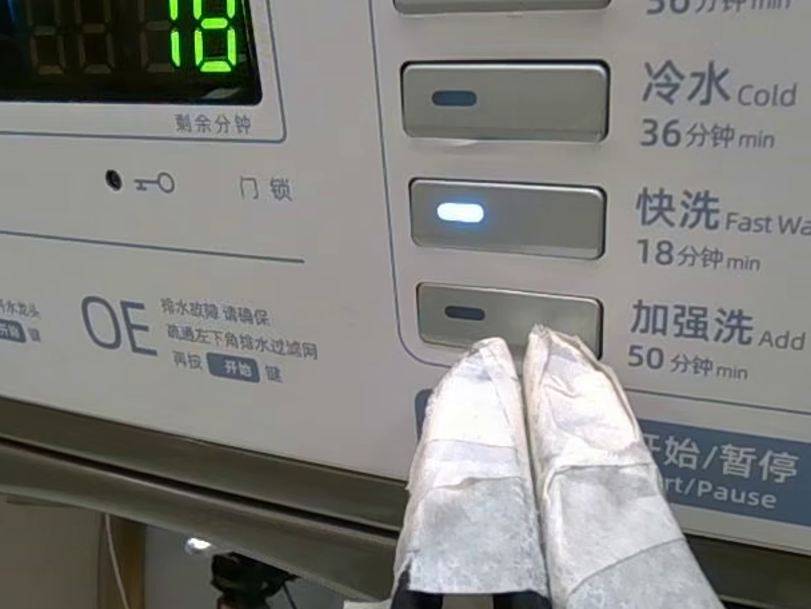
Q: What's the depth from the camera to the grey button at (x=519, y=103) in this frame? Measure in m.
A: 0.119 metres
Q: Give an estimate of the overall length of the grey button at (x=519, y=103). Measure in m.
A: 0.030 metres
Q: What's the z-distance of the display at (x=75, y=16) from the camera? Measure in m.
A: 0.145 metres
